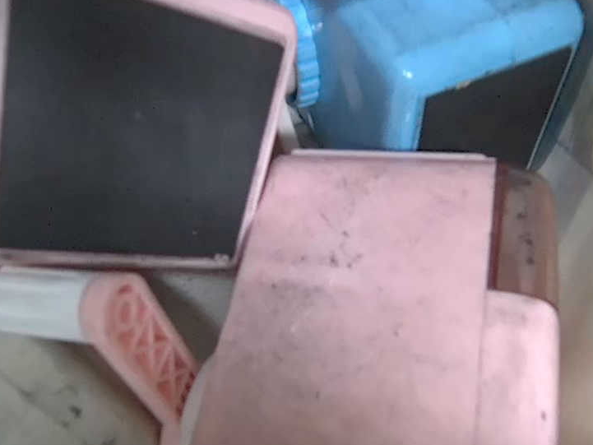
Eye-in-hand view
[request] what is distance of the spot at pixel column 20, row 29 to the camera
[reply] 4.0 inches
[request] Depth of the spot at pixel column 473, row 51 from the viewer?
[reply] 5.1 inches
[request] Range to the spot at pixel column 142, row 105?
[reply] 4.5 inches
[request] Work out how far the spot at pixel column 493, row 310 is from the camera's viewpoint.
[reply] 4.1 inches
